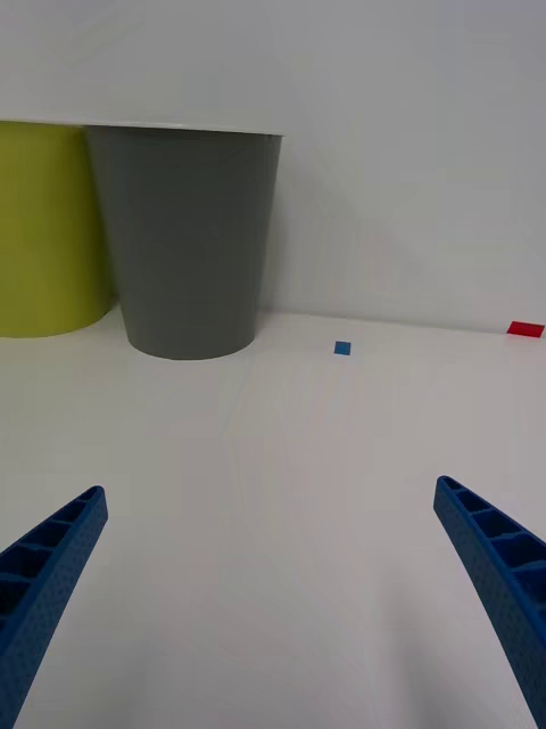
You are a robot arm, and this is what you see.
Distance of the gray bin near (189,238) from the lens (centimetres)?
It's about 43 cm away.
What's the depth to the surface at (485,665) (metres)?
That's 0.21 m.
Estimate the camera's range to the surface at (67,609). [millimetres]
I'd say 228 mm.
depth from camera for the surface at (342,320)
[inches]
Around 25 in.
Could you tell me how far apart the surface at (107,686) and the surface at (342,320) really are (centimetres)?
51 cm
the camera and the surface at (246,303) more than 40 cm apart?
yes
